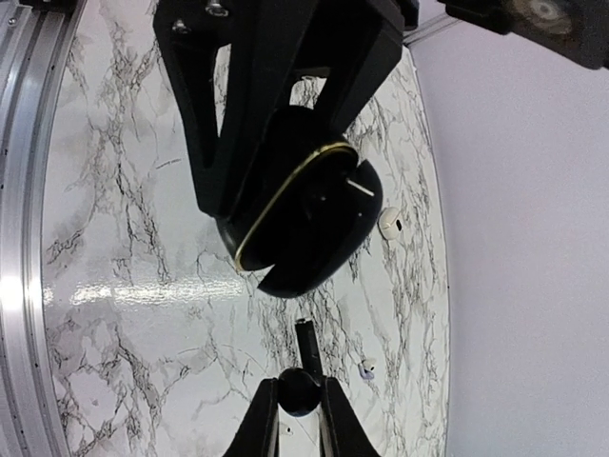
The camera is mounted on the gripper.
The black earbud at (301, 386) lies at a distance from point (37, 351) of about 258 mm.
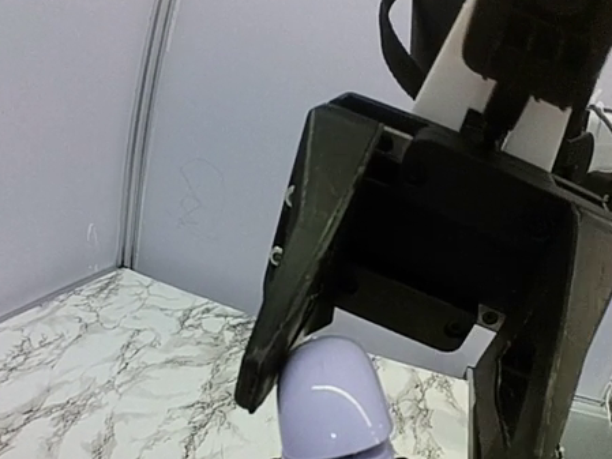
Point (124, 331) lies at a distance from the lilac charging case at (329, 407) of about 681 mm.
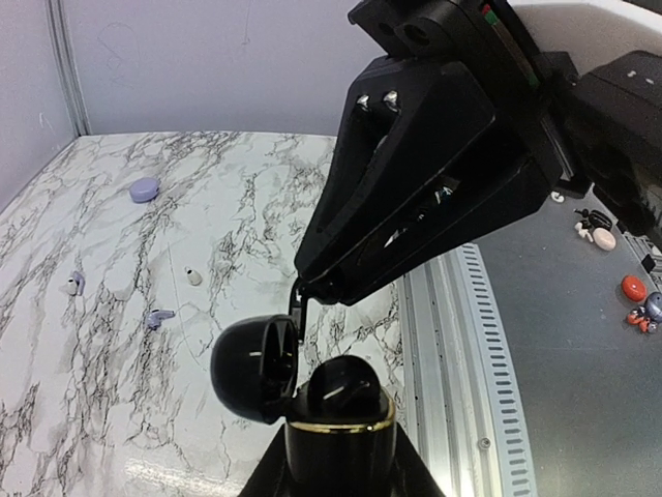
The lilac bud at (159, 317) lies at a distance from the pale bud at (71, 283) of about 141 mm.
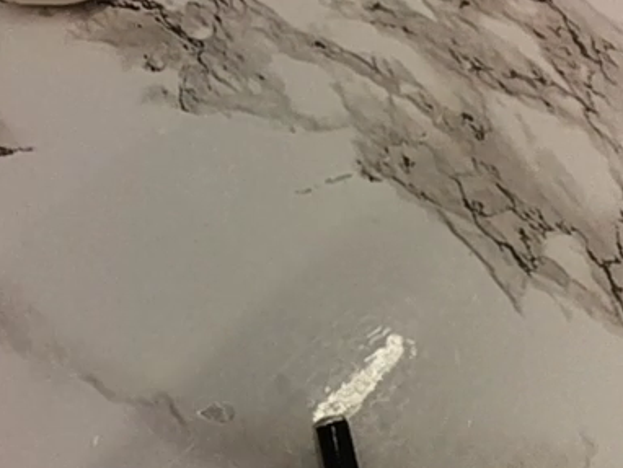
Point (119, 441) lies at a distance from point (569, 447) of about 92 mm.
